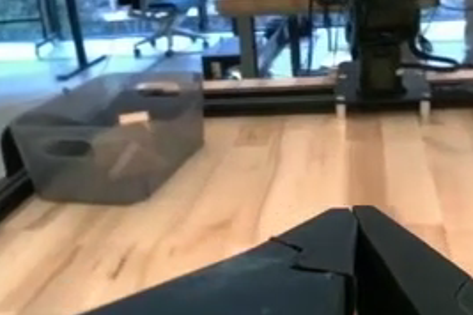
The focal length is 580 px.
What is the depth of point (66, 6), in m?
4.598
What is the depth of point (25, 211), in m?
0.558
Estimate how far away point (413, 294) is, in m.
0.070
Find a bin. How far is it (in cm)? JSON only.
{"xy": [108, 137], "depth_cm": 53.2}
